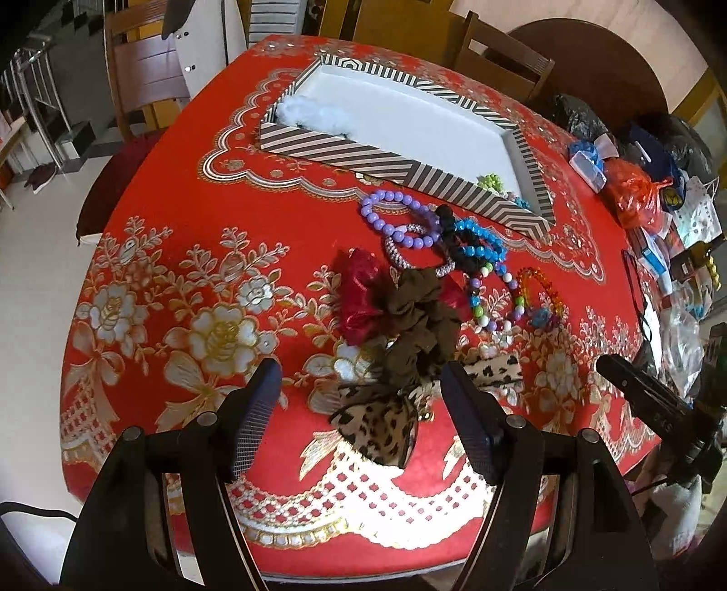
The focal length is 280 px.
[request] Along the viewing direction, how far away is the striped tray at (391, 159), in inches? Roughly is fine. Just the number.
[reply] 9
